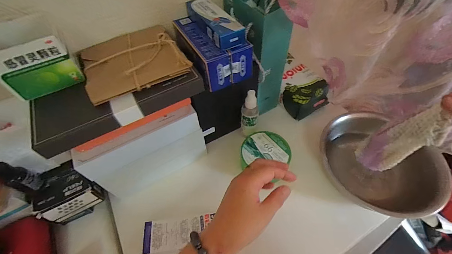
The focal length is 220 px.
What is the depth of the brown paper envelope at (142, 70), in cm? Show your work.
Edge pixels: (84, 87), (182, 51)
Physical span ≈ 16.1 cm
Span in pixels = √((182 - 84)² + (87 - 51)²) = 104 px
Depth = focal length · physical span / span in pixels = 220 · 16.1 / 104 = 34.1 cm
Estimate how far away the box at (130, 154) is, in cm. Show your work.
Edge pixels: (74, 168), (197, 115)
Physical span ≈ 25.0 cm
Span in pixels = √((197 - 74)² + (168 - 115)²) = 134 px
Depth = focal length · physical span / span in pixels = 220 · 25.0 / 134 = 41.0 cm
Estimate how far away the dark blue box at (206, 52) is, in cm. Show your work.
Edge pixels: (178, 45), (252, 45)
Physical span ≈ 13.4 cm
Span in pixels = 252 - 178 = 74 px
Depth = focal length · physical span / span in pixels = 220 · 13.4 / 74 = 39.8 cm
